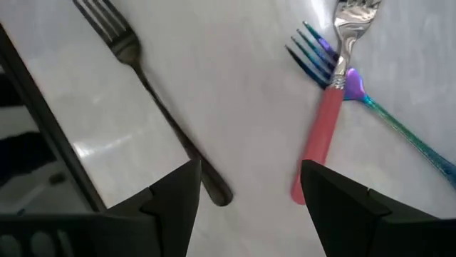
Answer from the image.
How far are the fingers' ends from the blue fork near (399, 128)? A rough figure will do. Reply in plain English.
The fingertips are 14 cm from the blue fork near (399, 128).

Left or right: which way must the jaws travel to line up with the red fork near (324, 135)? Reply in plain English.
Looks like right.

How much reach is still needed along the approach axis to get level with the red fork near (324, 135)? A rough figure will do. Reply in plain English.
7 cm in the pointing direction.

